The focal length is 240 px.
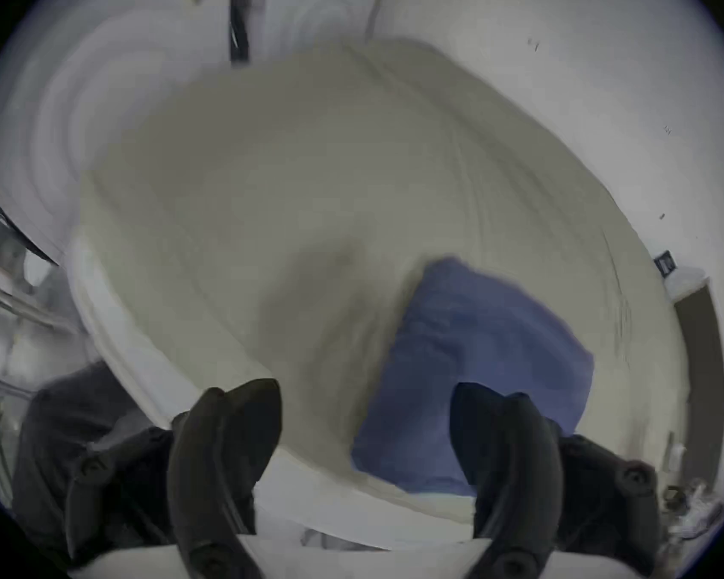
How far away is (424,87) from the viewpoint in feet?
1.188

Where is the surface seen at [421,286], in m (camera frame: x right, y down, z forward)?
(0.051, -0.003, 0.207)

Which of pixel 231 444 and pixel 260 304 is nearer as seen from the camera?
pixel 231 444

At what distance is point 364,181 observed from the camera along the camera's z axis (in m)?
0.230

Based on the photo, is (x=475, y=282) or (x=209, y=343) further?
(x=475, y=282)

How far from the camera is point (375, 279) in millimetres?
197

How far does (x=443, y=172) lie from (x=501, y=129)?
0.990 feet

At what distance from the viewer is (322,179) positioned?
0.219 m

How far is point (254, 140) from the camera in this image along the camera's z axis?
0.218 metres

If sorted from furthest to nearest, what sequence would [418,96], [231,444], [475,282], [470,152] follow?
[418,96] → [470,152] → [475,282] → [231,444]

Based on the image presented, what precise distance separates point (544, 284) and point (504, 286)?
8.5 cm

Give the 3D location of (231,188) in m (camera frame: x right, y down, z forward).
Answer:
(-0.122, -0.093, 0.193)

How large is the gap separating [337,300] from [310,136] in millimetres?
192

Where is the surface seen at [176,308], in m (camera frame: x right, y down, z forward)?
(-0.160, 0.018, 0.171)

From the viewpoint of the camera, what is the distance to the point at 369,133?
261mm

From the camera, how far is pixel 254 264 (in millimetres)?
181

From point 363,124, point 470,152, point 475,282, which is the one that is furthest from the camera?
point 470,152

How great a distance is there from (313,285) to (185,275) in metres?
0.118

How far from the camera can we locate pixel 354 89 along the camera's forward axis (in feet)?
0.977

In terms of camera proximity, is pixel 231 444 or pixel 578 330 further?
pixel 578 330

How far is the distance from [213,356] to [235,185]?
0.503 feet

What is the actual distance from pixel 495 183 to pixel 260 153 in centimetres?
30.8

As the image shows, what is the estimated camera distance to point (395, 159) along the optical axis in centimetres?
25.4
